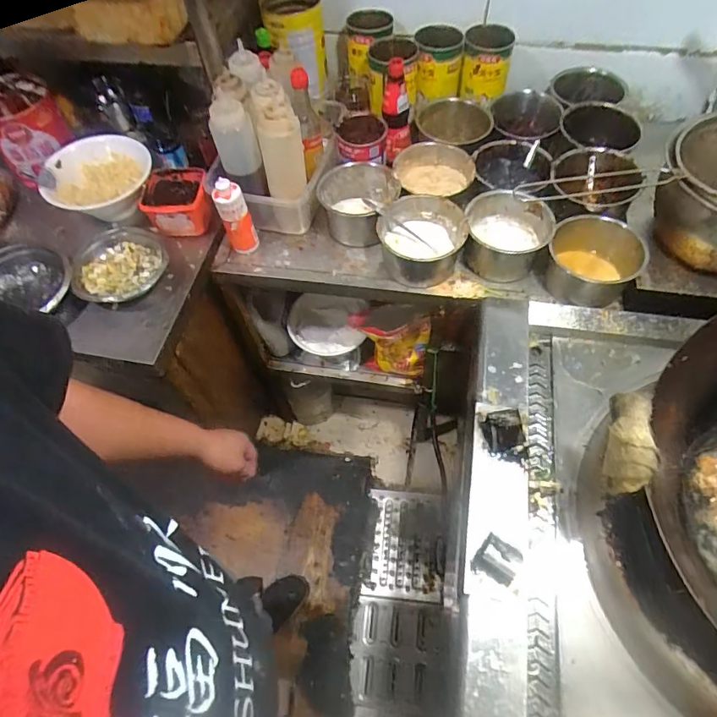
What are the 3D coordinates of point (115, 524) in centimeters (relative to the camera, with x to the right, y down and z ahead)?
(-15.8, 10.8, 30.8)

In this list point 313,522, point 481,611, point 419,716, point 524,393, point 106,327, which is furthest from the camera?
point 313,522

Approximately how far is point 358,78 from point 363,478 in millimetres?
1100

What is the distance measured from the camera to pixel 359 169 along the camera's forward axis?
37.40 inches

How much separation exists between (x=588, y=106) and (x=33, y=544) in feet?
3.719

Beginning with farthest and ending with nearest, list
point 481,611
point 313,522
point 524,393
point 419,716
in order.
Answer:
point 313,522 > point 419,716 > point 524,393 > point 481,611

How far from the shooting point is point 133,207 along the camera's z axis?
3.269 ft

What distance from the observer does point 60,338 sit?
1.557ft

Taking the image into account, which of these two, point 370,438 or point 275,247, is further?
point 370,438

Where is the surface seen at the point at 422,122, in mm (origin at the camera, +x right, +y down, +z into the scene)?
(138, -511, 1024)

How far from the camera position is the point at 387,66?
88.8cm

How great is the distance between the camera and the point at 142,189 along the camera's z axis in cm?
92.3

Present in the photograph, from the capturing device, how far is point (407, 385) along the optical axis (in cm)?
121.9

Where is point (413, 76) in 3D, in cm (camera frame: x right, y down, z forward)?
(10.8, -54.8, 92.0)

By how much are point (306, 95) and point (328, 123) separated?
12.1 cm

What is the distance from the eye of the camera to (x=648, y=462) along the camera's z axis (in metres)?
0.492

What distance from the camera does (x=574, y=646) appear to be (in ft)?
2.029

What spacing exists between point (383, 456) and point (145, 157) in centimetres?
106.7

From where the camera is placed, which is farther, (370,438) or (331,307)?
(370,438)

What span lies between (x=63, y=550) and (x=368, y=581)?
1223 mm

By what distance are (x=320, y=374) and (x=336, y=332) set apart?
12.4cm

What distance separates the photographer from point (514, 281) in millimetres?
869

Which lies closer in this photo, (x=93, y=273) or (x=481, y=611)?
(x=481, y=611)
